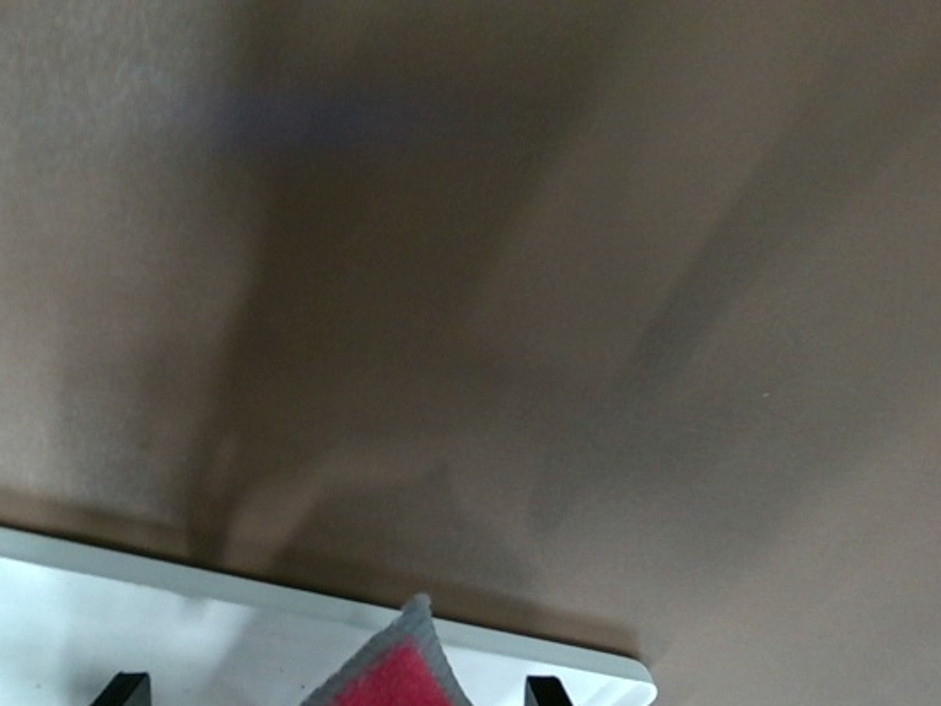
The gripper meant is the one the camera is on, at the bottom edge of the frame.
> Estimate how much forward motion is left before the fingertips come level with the tray @ (23,639). Roughly is fine.
about 2 centimetres
> Tell me the horizontal and vertical moves to align the end effector with the tray @ (23,639). Roughly is fine.
9 centimetres to the left, 0 centimetres up
